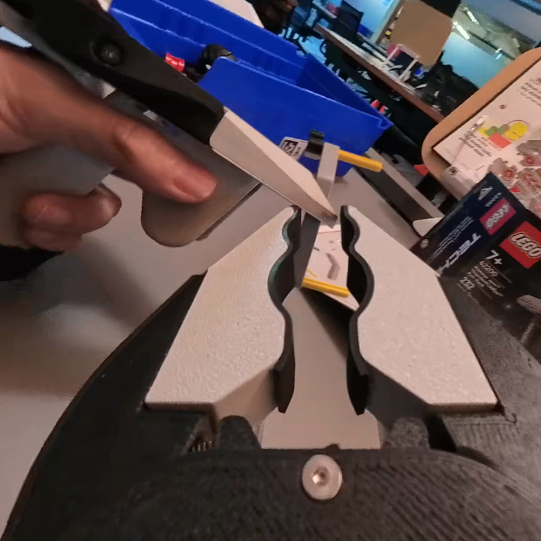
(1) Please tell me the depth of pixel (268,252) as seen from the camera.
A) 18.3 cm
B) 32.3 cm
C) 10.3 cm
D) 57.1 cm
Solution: C)
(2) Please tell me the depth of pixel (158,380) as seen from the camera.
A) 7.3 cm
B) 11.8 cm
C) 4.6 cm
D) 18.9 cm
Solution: A)
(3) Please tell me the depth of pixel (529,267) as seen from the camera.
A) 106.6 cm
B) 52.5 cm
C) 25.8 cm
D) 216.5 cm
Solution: C)
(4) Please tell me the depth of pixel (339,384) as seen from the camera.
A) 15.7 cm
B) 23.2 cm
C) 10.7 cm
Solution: B)
